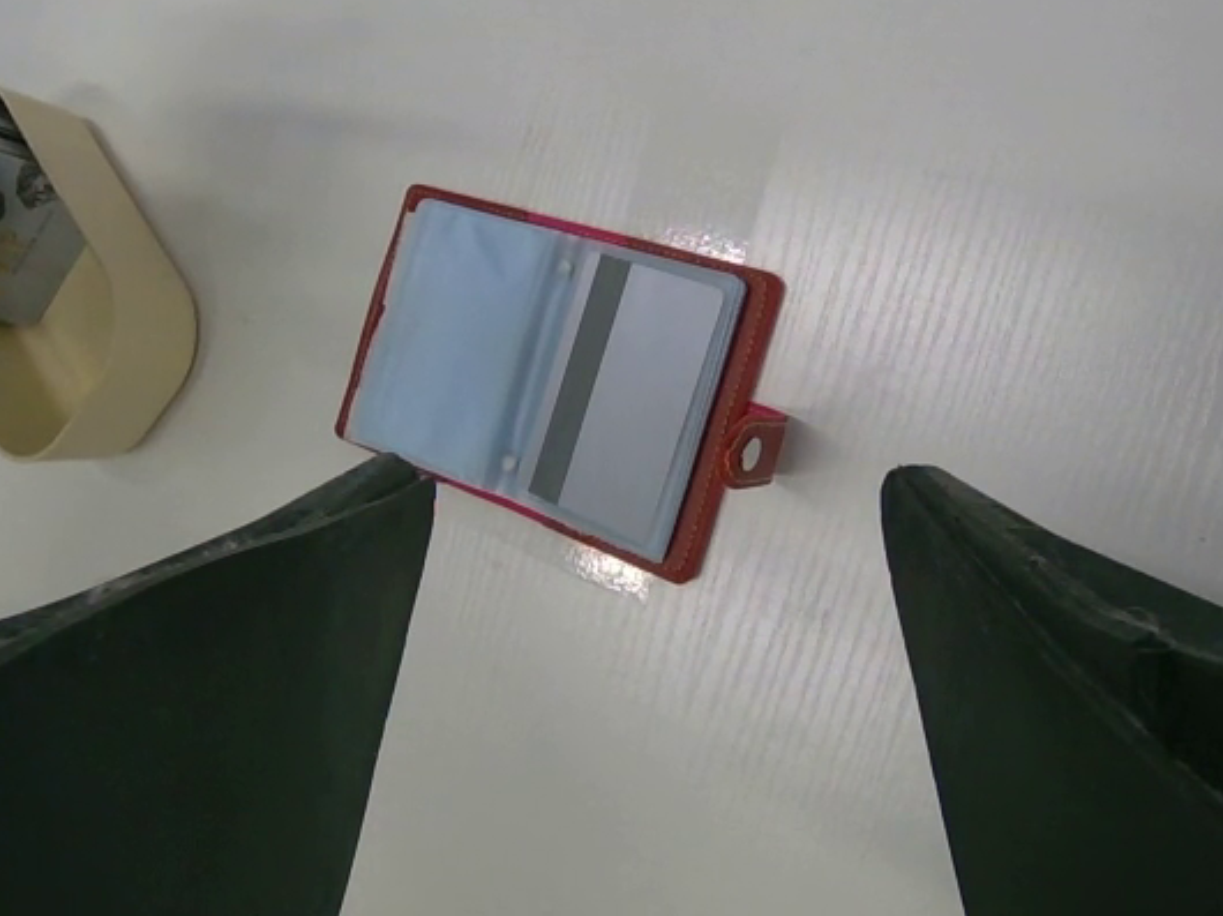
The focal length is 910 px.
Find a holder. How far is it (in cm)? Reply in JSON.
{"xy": [559, 377], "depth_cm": 31.3}
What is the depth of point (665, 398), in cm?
29.5
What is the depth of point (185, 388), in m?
0.402
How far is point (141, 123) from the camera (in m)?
0.432
